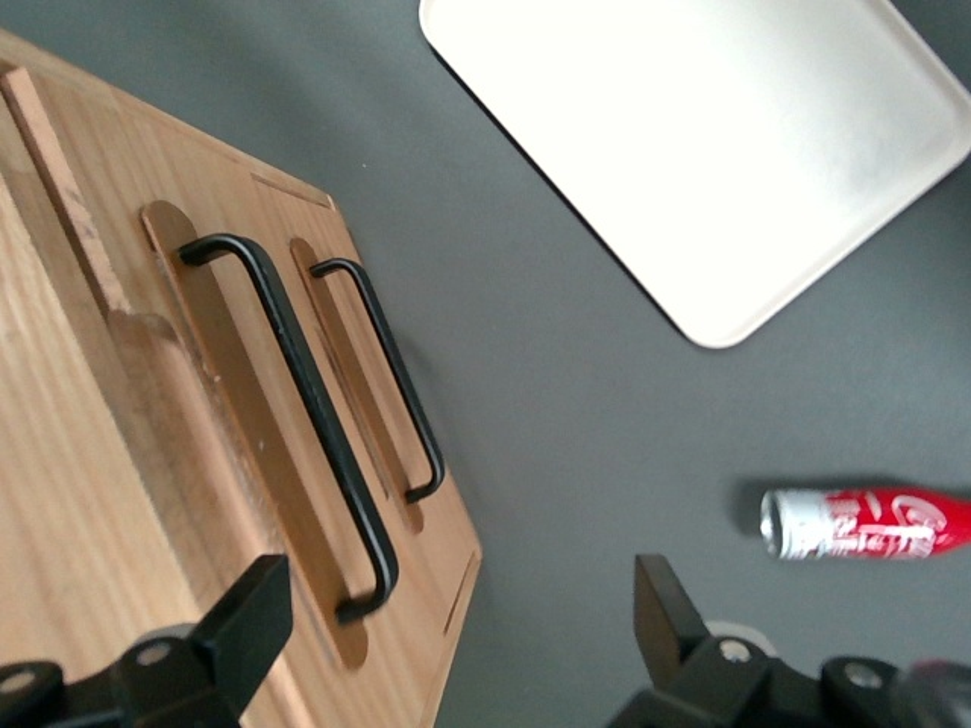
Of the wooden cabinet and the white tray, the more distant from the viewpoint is the white tray.
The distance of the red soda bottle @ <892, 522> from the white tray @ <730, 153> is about 31.0 cm.
